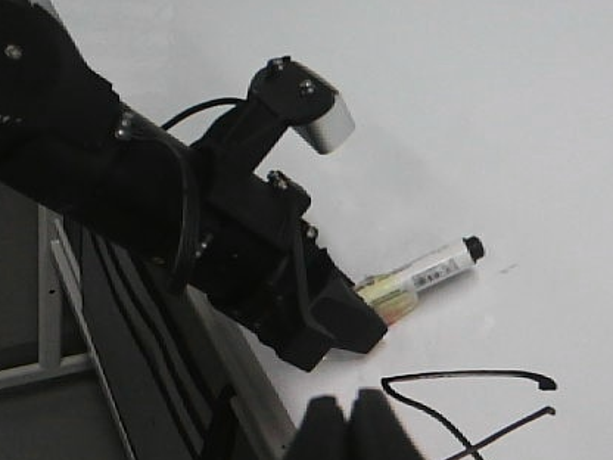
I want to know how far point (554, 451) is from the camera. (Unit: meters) Approximately 0.336 meters
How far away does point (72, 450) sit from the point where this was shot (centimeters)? Approximately 136.0 centimeters
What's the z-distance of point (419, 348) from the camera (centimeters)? Approximately 39.4 centimeters
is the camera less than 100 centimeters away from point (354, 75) Yes
